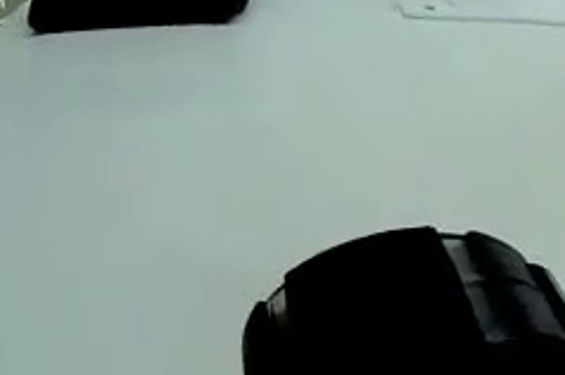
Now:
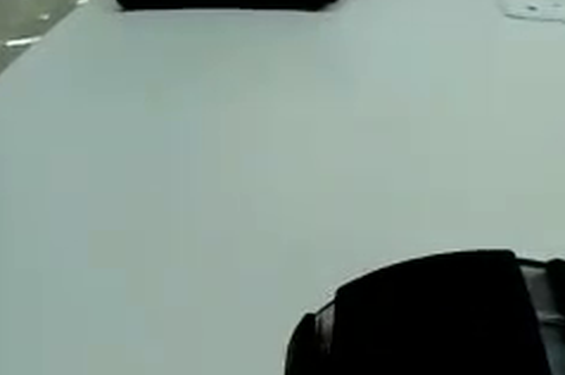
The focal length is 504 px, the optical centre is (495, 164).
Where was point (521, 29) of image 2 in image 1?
[422, 29]
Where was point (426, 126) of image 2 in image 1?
[339, 128]
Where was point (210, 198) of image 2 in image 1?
[142, 213]
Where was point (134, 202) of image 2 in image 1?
[70, 225]
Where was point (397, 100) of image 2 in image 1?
[309, 105]
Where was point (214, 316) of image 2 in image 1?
[162, 326]
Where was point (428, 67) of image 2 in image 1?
[336, 71]
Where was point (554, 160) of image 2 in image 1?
[462, 151]
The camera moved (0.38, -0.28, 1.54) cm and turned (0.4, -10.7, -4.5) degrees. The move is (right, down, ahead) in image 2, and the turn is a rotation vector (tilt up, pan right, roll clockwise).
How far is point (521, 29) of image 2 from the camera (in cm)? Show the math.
In image 1: (422, 29)
Lens distortion: small
Corrected for the turn = (422, 29) rotated by (-0.4, 10.7, 4.5) degrees = (527, 32)
Parallax in x = 527 - 521 = 6 px, too small to triangulate
Estimated depth: about 45.7 cm
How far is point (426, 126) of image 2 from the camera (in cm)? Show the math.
In image 1: (339, 128)
Lens distortion: too large to triangulate
Estimated depth: about 29.6 cm
